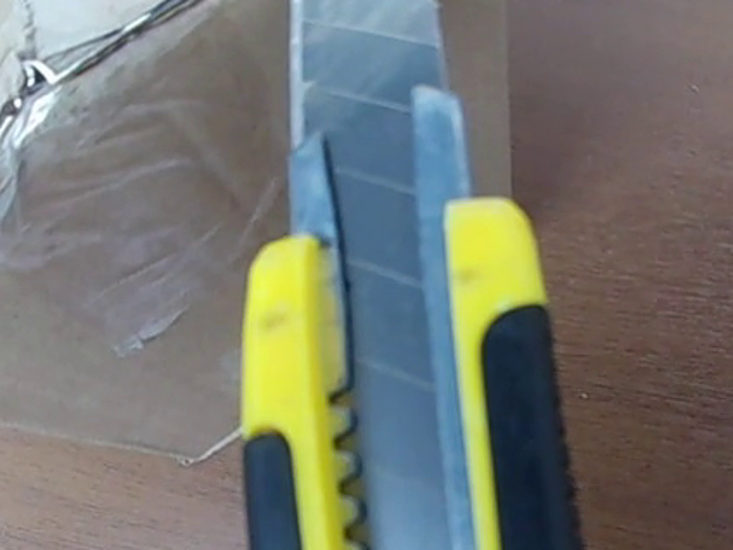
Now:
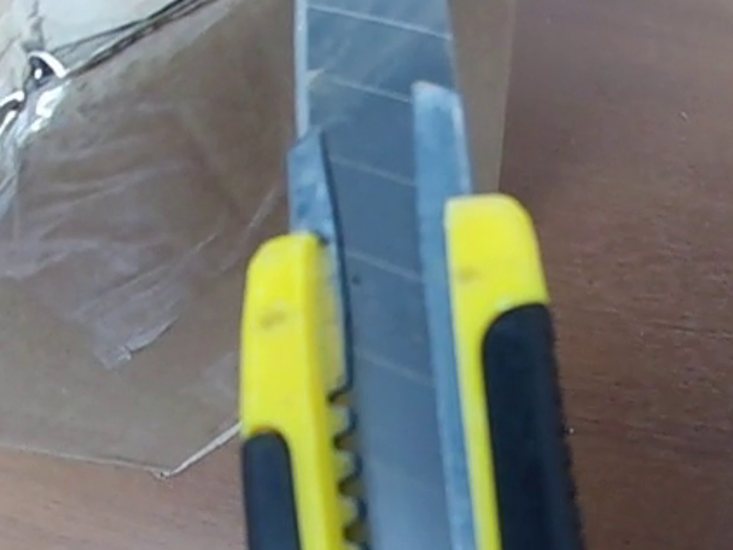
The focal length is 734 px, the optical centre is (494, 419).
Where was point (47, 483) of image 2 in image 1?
[73, 453]
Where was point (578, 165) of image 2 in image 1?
[590, 137]
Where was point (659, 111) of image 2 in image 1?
[670, 84]
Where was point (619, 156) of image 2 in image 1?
[631, 128]
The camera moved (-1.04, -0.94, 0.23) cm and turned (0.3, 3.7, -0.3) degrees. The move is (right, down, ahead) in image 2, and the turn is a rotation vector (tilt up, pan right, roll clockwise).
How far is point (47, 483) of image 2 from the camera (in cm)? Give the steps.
Match in image 1: (73, 453)
Lens distortion: too large to triangulate
Depth ~ 21.6 cm
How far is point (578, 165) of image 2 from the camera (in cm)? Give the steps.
Match in image 1: (590, 137)
Lens distortion: too large to triangulate
Depth ~ 23.7 cm
